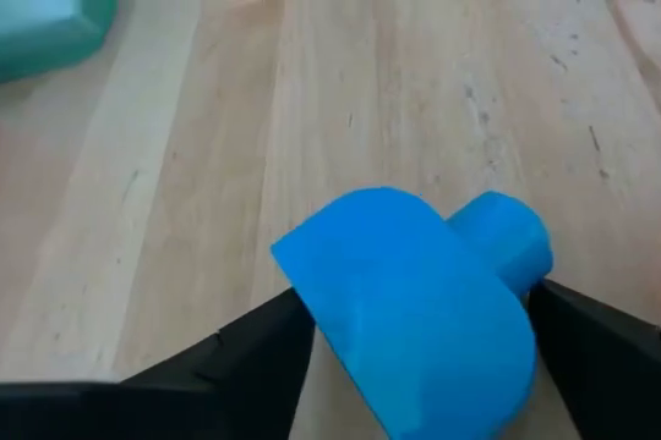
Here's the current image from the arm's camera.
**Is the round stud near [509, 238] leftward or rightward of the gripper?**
Looks like right.

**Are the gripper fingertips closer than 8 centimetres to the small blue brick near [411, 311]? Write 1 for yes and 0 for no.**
1

